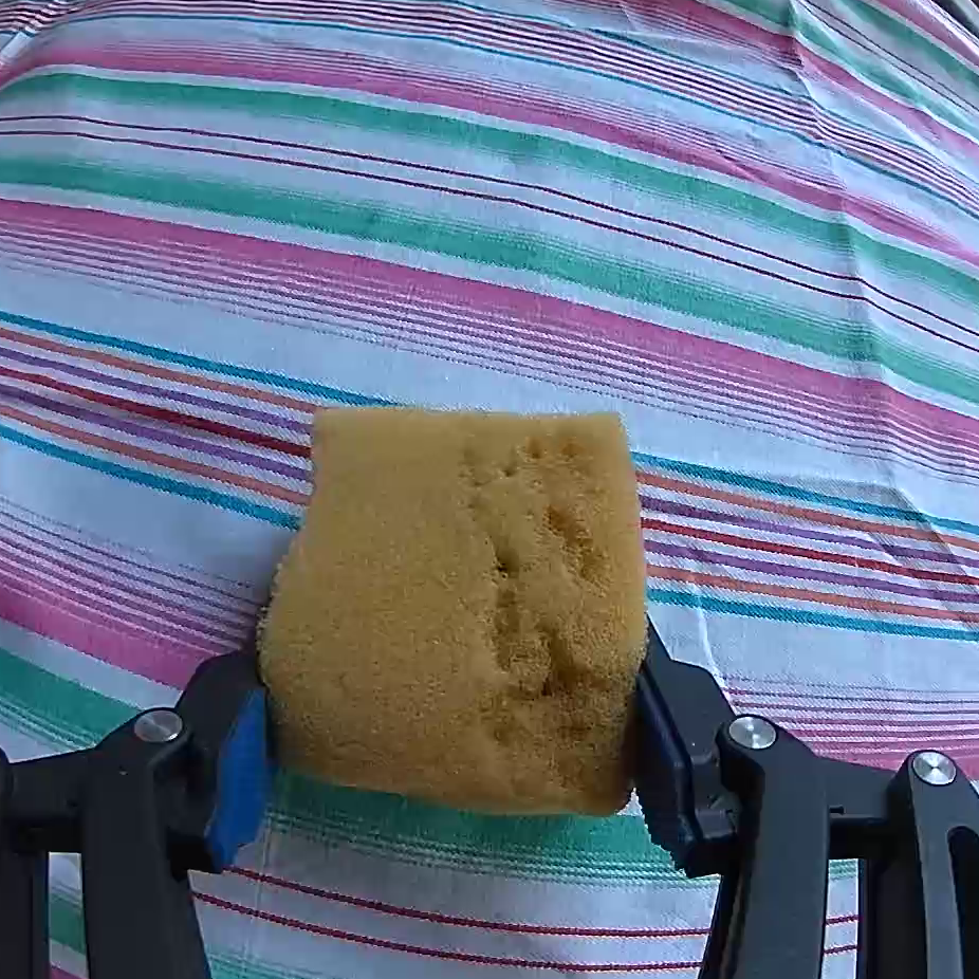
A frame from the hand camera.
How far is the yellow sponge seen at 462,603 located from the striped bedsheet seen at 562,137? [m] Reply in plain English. distance from the yellow sponge seen at 462,603 to the striped bedsheet seen at 562,137 is roughly 0.15 m
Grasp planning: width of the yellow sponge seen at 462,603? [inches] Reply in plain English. The yellow sponge seen at 462,603 is roughly 2 in across.
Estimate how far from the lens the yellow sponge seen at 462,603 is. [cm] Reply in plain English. The yellow sponge seen at 462,603 has a depth from the camera of 9 cm.
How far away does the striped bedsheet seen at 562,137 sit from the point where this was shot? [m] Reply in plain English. The range from the camera to the striped bedsheet seen at 562,137 is 0.19 m.
